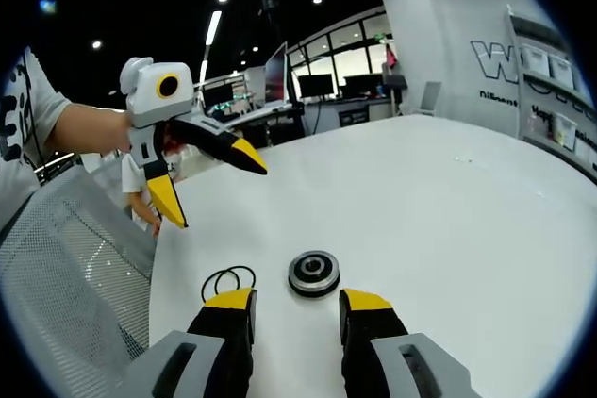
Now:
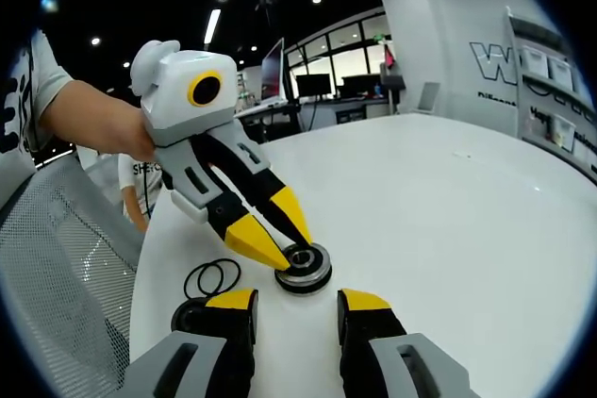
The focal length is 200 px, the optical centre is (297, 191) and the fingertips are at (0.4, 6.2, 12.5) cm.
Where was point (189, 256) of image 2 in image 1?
[203, 263]
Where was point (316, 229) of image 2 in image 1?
[324, 236]
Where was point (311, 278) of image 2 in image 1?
[321, 285]
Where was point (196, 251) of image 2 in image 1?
[211, 258]
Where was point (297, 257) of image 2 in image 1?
[309, 265]
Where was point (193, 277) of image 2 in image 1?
[210, 284]
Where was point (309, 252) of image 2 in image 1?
[320, 260]
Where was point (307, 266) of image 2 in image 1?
[318, 273]
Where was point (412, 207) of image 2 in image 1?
[414, 213]
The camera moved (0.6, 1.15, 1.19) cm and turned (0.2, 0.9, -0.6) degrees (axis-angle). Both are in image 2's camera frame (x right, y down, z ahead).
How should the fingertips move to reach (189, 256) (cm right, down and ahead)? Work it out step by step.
Match in image 1: (203, 263)
Lens distortion: too large to triangulate
Depth by eye ≈ 18.4 cm
Right of the camera ≈ -11.6 cm
Down from the camera ≈ 6.9 cm
Offset = (right, down, depth) - fingertips = (-11.6, 6.9, 18.4) - (0.4, 6.2, 12.5) = (-12.0, 0.7, 5.9) cm
If I closed now, would that point be between the fingertips? no
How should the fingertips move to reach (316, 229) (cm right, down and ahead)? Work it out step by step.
Match in image 1: (324, 236)
Lens distortion: small
With the camera's turn undone = (324, 236) rotated by (-0.2, -0.9, 0.6) degrees = (320, 237)
Shift in y = 237 - 229 = 8 px, too small to triangulate
Depth by eye ≈ 19.7 cm
Right of the camera = (x - centre x) * depth / focal length = (316 - 297) * 19.7 / 200 = 1.9 cm
Down from the camera = (y - centre y) * depth / focal length = (229 - 191) * 19.7 / 200 = 3.7 cm
Offset = (right, down, depth) - fingertips = (1.9, 3.7, 19.7) - (0.4, 6.2, 12.5) = (1.5, -2.5, 7.2) cm
If I closed now, would that point be between the fingertips? no
